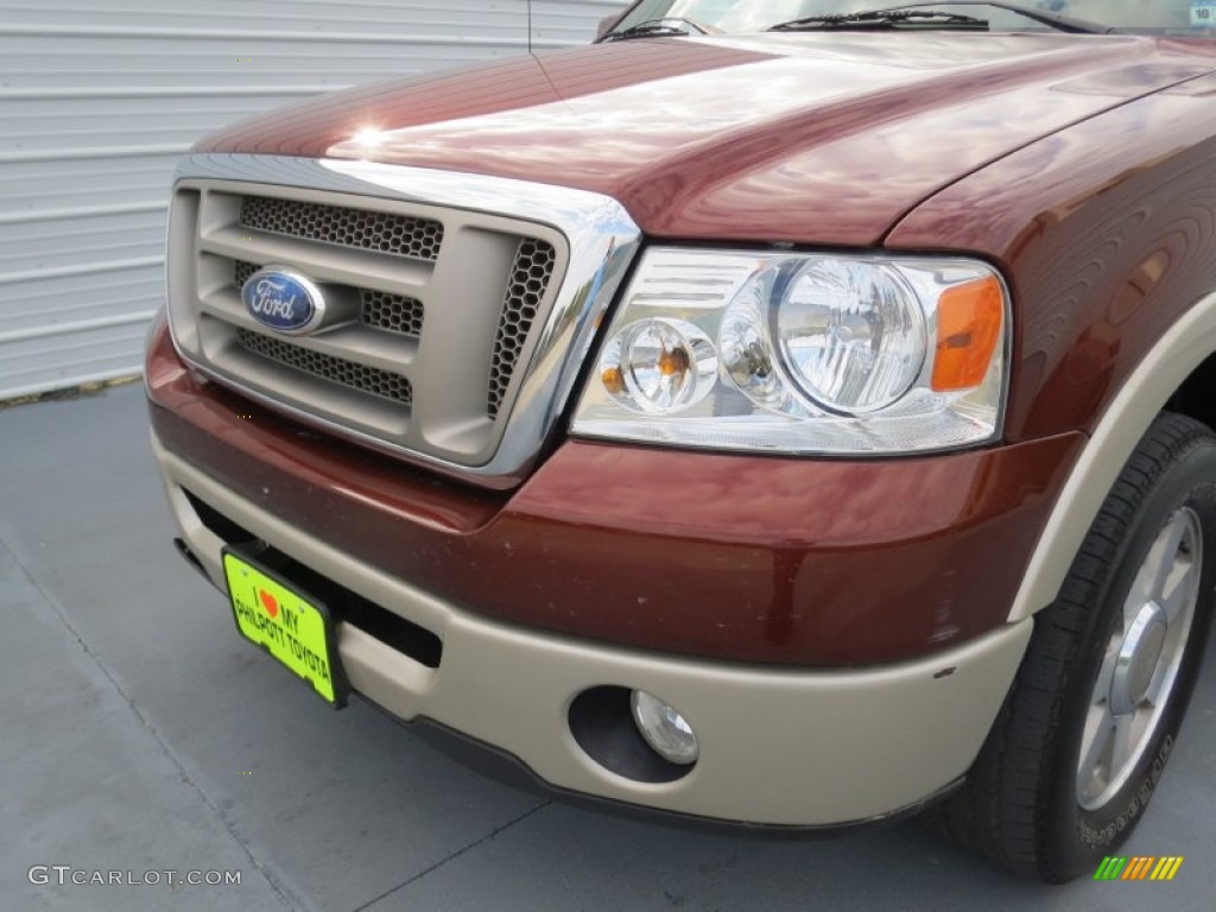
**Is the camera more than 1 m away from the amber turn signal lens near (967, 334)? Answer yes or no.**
Yes.

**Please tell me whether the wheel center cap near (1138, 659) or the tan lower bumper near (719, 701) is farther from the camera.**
The wheel center cap.

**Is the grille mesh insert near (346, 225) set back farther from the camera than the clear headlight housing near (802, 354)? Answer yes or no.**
Yes.

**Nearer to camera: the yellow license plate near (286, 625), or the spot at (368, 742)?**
The yellow license plate near (286, 625).

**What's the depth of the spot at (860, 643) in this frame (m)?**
Approx. 1.73 m.

